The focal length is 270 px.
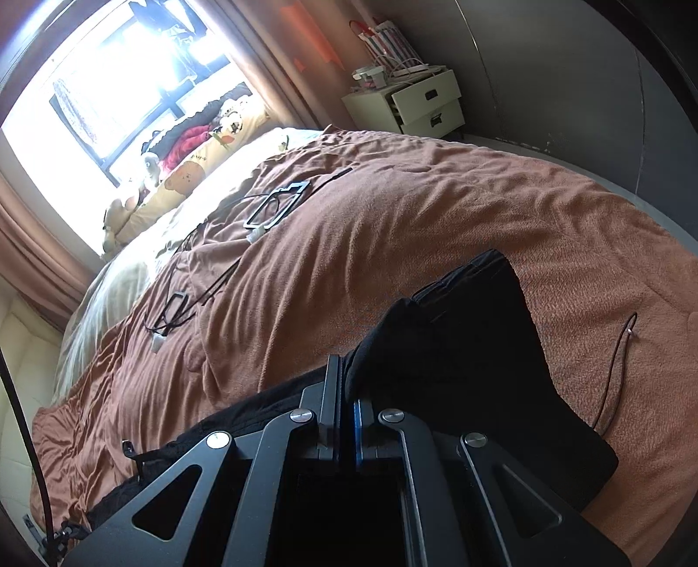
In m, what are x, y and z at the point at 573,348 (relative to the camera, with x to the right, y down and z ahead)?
(0.158, 0.033, 0.142)

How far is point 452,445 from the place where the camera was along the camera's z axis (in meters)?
0.07

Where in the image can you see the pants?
(471, 362)

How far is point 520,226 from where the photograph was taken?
0.682ft

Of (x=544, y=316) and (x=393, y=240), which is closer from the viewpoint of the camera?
(x=544, y=316)

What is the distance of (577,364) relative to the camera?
0.13 metres

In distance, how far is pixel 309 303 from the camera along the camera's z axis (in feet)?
0.77

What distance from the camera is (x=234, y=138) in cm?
106.8

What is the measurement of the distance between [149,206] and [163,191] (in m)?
0.10

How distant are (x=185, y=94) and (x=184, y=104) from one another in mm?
88

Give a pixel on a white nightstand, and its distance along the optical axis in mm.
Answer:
(415, 100), 885 mm

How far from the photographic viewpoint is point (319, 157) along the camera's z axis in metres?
0.46

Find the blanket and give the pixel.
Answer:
(392, 227)

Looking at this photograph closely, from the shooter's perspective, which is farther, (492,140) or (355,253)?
(492,140)

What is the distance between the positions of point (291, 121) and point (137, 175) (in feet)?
2.78

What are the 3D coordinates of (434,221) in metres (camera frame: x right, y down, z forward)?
(0.075, -0.068, 0.225)

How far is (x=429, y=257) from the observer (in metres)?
0.22

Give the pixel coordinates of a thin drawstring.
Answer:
(623, 370)

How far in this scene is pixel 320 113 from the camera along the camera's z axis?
1075mm

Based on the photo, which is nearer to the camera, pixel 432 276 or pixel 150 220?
pixel 432 276

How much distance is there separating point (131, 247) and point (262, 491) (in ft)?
3.84
